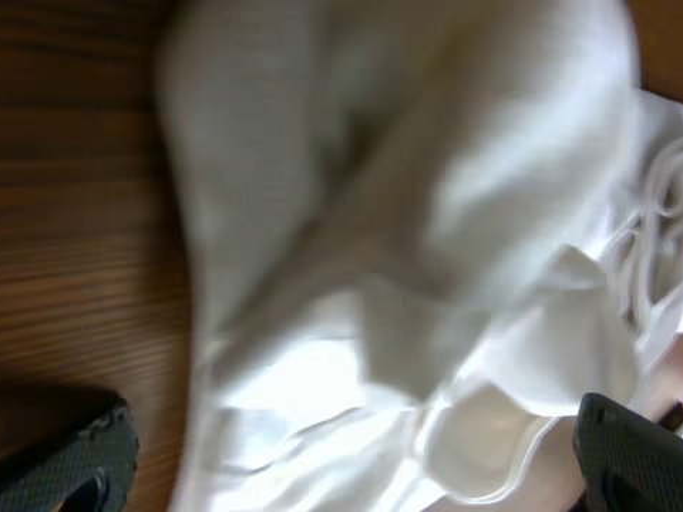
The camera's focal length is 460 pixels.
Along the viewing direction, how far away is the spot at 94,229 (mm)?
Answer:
80mm.
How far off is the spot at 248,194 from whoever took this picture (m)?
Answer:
0.090m.
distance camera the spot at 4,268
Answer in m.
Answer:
0.074m.
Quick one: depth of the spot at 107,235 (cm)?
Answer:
8.2cm.
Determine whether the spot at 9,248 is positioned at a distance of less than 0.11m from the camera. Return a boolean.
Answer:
True
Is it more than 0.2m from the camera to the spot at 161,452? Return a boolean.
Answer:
False
